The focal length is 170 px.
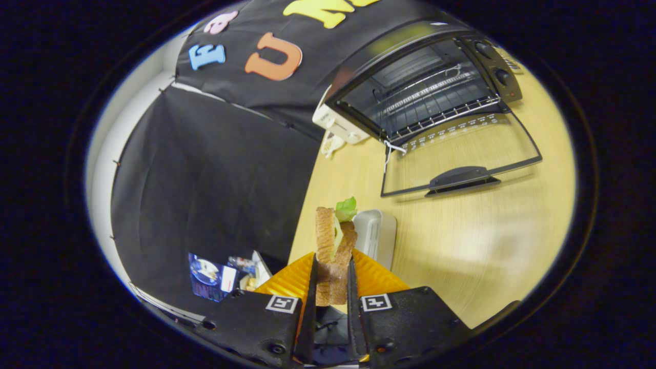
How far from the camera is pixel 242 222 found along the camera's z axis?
85.9 centimetres

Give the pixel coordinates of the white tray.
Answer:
[376,233]

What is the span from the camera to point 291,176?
98.5 centimetres

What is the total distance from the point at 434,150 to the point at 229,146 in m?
0.955

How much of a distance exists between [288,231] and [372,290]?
3.237 feet

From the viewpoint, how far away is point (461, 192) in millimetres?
204

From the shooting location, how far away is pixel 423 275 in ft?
0.625

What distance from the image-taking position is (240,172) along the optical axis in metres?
0.840

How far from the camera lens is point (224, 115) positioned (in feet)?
2.427

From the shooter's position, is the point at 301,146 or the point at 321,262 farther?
the point at 301,146

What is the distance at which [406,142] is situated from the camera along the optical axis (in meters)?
0.308

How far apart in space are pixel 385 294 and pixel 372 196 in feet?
1.035

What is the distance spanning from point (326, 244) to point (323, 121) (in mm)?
380

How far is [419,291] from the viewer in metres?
0.063

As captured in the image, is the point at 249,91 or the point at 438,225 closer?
the point at 438,225

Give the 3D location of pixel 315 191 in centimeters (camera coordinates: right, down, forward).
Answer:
(-6.4, 0.1, 64.4)

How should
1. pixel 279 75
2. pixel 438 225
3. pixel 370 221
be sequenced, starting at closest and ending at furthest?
pixel 438 225
pixel 370 221
pixel 279 75

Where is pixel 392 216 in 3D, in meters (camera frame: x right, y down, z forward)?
(0.105, 0.050, 0.275)
